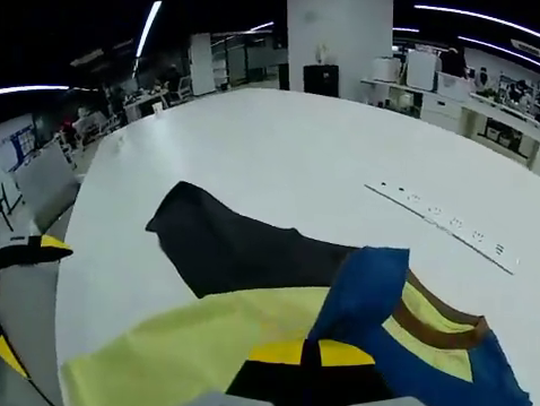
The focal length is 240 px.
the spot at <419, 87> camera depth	173.7 cm
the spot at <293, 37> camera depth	258.5 cm
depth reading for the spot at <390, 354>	15.3 cm
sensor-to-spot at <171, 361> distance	17.9 cm
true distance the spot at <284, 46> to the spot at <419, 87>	192.5 cm
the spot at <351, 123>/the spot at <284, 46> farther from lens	the spot at <284, 46>
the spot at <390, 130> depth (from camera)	64.6 cm
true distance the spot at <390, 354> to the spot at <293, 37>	335.3 cm
